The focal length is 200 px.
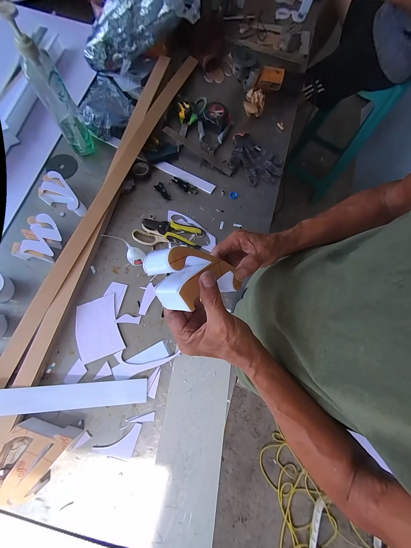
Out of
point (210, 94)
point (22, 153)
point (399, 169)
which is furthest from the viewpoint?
point (399, 169)

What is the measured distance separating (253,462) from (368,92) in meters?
1.90

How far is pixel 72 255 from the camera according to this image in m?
0.52

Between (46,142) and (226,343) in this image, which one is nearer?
(226,343)

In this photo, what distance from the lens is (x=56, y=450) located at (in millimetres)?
389

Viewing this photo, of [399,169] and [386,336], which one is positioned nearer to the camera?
[386,336]

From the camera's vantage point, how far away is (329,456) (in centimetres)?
25.2

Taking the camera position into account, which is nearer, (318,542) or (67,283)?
(67,283)

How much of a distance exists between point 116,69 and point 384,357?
1.05 meters

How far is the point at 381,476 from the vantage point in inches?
9.11

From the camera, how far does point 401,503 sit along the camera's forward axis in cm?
19.6

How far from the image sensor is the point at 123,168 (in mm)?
577

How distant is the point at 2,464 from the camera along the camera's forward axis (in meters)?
0.41

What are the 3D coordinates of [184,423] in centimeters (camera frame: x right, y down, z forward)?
(-4.9, 33.4, 45.3)

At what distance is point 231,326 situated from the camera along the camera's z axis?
231 millimetres

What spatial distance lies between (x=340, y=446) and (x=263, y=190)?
61.2 centimetres

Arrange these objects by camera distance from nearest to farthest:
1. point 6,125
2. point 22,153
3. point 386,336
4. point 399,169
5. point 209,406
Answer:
point 386,336 < point 209,406 < point 6,125 < point 22,153 < point 399,169

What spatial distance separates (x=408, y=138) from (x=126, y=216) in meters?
1.83

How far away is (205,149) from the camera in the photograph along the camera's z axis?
2.126 feet

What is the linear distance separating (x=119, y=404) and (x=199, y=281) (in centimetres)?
40.6

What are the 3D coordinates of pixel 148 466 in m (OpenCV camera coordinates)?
(-0.123, 0.409, 0.428)

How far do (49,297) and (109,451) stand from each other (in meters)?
0.37

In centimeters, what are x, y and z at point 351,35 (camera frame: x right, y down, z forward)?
(59.8, -98.3, 85.3)
